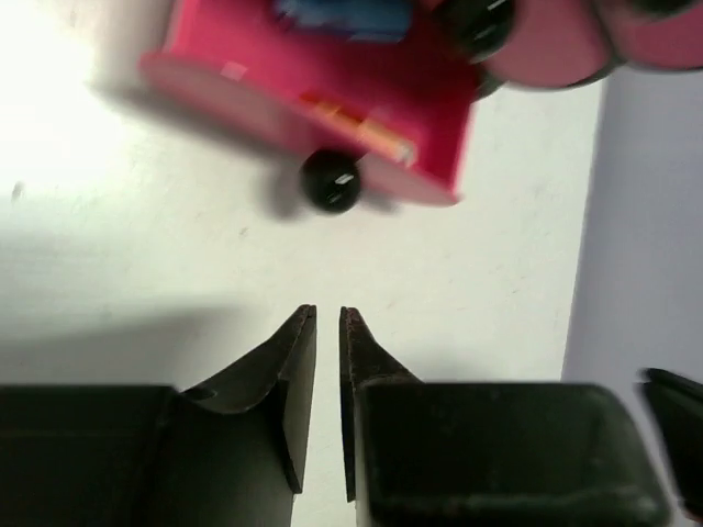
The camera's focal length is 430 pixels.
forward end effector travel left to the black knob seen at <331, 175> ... 0.071 m
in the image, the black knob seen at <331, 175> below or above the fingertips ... above
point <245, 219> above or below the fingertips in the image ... above
